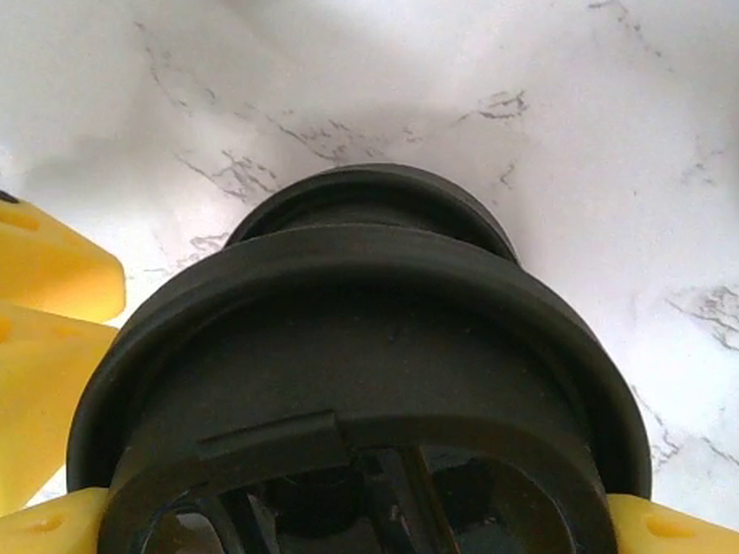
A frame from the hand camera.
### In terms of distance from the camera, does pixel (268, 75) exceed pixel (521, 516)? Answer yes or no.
Yes

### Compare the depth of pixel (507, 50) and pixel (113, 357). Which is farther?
Pixel (507, 50)

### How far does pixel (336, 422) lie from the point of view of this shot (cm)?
~6.6 centimeters

